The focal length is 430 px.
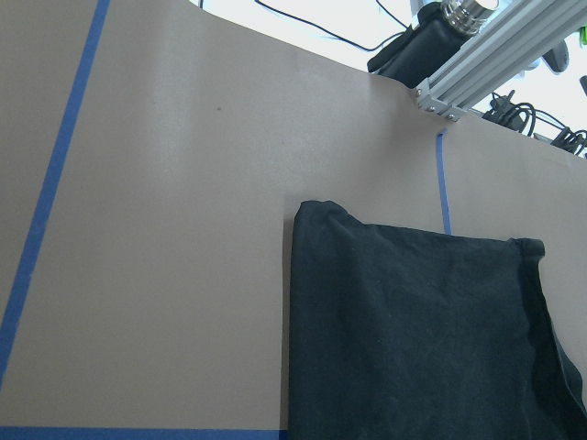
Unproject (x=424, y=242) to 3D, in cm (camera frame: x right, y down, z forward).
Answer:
(14.2, 2.2, 46.4)

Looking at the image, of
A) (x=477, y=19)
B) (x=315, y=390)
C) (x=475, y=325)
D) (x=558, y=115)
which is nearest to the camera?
(x=315, y=390)

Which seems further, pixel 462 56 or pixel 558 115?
pixel 558 115

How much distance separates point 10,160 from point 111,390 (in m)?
0.185

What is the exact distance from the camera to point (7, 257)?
29.4 cm

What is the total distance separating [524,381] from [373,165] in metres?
0.281

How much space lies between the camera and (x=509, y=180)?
22.63 inches

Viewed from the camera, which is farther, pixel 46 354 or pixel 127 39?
pixel 127 39

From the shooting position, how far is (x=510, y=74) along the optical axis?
1.579 feet

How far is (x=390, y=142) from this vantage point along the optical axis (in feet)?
1.642

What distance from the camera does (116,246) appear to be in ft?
1.076

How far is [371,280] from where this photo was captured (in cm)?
39.9

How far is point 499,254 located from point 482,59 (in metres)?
0.225

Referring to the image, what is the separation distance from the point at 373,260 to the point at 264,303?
0.387ft

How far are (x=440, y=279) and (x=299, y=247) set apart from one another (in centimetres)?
16.9

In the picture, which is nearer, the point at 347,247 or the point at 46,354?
the point at 46,354

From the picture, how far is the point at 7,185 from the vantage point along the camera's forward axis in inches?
12.21

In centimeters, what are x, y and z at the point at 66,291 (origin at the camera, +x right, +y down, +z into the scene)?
(-16.1, 4.9, 30.2)

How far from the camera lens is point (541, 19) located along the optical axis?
1.371 feet

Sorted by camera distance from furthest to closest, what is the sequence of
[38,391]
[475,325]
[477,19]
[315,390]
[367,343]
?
[477,19], [475,325], [367,343], [315,390], [38,391]

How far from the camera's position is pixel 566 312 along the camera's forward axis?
0.531 metres

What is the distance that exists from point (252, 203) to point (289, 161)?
0.214 feet

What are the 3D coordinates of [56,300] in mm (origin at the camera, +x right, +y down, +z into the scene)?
(-166, 54, 298)
